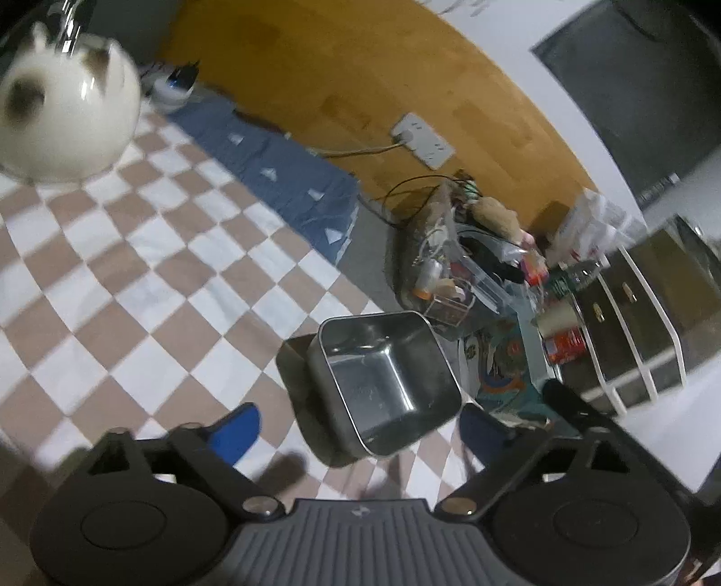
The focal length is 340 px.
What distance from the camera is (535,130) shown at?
0.705 m

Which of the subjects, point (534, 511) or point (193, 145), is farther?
point (193, 145)

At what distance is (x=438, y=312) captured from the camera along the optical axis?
29.49 inches

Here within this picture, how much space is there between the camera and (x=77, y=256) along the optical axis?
0.578 ft

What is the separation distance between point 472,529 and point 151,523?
0.200 feet

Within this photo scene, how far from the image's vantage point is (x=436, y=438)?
31.5 centimetres

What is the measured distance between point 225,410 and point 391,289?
0.599 m

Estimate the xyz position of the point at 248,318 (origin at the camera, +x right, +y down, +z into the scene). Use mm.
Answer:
(-86, -9, 252)

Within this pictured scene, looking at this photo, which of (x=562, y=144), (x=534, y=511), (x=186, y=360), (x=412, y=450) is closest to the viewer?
(x=534, y=511)

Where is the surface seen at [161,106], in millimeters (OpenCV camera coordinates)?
(-440, -499, 532)

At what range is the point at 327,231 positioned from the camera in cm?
60.0

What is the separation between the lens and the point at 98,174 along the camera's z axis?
0.205 m

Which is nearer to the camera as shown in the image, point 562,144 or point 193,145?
point 193,145

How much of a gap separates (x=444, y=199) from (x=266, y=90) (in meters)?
0.582

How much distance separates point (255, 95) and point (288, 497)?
98.1 centimetres

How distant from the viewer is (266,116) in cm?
79.6

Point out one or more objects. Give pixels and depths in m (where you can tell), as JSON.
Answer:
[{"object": "checkered cloth", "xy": [135, 270], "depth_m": 0.206}, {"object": "square steel container", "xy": [388, 383], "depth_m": 0.312}, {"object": "white cat-faced bowl", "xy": [63, 112]}]

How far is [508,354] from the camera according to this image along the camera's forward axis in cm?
70.0
